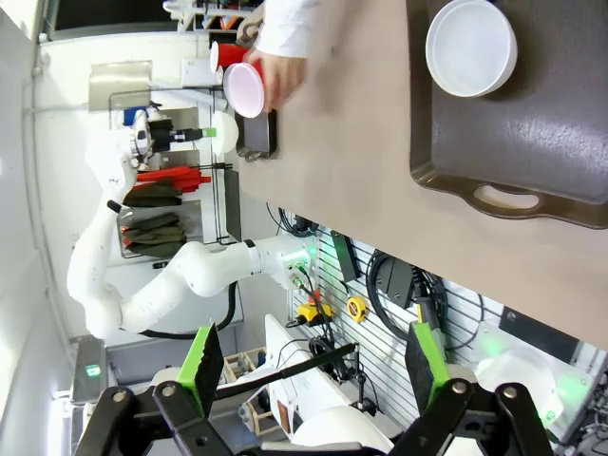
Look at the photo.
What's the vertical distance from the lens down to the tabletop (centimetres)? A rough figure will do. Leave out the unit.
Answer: 37
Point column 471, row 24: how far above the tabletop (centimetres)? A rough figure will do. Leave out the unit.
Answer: 2
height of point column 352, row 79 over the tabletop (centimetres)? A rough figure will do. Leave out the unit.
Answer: 0
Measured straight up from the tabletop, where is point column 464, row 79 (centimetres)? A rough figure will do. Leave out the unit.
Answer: 2
